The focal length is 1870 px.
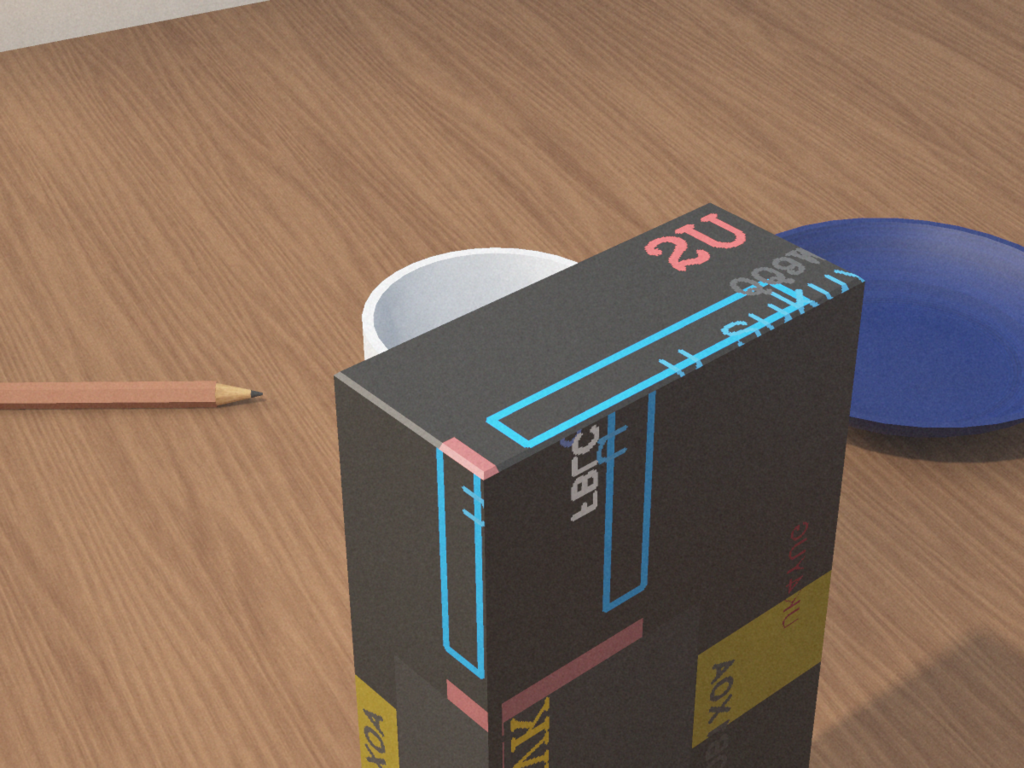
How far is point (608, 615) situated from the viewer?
1.088 ft

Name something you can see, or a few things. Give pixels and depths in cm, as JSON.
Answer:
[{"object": "bowl", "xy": [930, 324], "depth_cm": 65.0}]

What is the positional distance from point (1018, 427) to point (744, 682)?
0.865 ft

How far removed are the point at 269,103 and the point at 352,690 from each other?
369 millimetres

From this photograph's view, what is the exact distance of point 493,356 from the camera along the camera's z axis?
1.048 feet

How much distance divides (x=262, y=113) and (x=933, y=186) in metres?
0.282

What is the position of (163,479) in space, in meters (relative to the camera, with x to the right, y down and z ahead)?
(-0.109, 0.030, 0.586)

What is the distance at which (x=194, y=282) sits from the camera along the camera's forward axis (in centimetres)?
68.5

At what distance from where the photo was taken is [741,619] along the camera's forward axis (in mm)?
363

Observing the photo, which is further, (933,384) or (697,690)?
(933,384)

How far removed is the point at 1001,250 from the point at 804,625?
12.36 inches

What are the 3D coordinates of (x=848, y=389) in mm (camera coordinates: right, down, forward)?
(63, 1, 353)

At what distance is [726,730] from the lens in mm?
378

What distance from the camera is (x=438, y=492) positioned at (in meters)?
0.304

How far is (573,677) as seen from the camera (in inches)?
13.09

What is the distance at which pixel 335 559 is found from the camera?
1.813ft

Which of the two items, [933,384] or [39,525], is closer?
[39,525]

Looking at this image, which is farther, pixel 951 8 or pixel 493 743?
pixel 951 8
